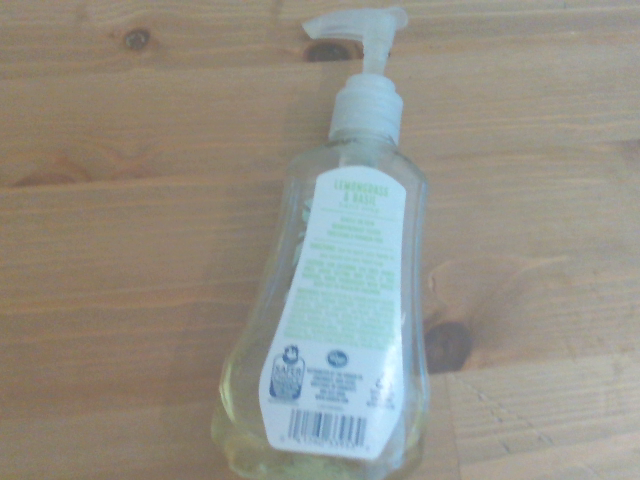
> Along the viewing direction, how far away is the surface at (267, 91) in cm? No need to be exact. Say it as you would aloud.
twenty-six centimetres
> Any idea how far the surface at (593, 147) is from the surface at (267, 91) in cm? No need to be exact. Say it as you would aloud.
fourteen centimetres
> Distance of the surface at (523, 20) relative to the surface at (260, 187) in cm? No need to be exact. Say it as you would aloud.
fourteen centimetres
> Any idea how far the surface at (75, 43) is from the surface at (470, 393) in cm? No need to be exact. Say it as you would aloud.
twenty-two centimetres
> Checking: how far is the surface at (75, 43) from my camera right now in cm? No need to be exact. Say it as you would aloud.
twenty-five centimetres
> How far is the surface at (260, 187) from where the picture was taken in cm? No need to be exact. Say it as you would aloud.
twenty-five centimetres
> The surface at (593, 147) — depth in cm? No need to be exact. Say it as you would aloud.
twenty-seven centimetres
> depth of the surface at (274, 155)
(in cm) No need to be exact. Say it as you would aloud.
twenty-five centimetres
